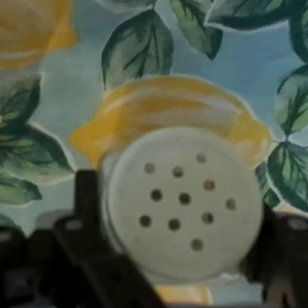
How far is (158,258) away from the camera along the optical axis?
0.443 ft

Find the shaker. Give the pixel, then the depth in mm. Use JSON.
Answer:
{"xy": [184, 211], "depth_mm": 140}

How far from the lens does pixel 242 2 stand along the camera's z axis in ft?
0.762

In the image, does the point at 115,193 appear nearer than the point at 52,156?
Yes

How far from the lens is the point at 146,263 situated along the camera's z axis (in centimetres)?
13.4

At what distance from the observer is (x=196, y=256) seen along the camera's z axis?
0.137 meters

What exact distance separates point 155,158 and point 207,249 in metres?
0.030

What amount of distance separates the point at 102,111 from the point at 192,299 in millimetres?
100

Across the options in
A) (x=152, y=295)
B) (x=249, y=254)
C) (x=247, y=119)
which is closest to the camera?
(x=152, y=295)

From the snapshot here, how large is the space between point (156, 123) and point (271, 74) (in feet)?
0.190

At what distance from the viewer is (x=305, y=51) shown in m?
0.232

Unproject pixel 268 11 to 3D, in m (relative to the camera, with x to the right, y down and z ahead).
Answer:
(0.053, -0.067, 0.232)

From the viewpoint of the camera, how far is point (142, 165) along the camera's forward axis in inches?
5.60

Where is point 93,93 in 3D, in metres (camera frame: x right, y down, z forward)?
(-0.030, -0.030, 0.231)

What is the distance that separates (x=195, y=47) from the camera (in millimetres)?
231

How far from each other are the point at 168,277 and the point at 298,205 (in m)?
0.114

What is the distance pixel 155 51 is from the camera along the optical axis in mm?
231

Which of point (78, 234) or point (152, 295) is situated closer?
point (152, 295)
